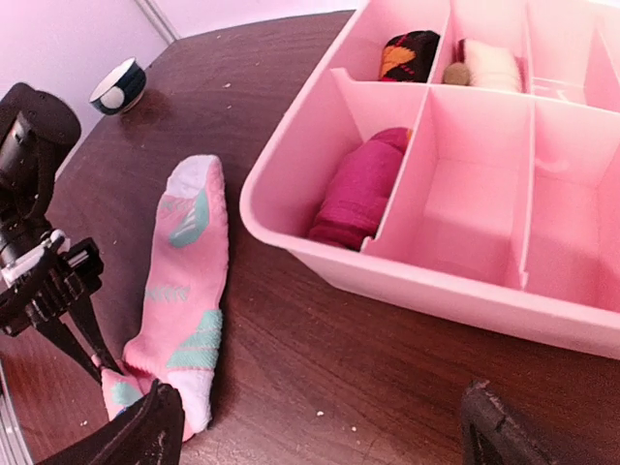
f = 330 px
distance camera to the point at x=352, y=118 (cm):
21
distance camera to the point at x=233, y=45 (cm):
46
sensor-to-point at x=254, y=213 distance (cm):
14
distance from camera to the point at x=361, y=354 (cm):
18
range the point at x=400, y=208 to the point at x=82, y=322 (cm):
22
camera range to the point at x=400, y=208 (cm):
15
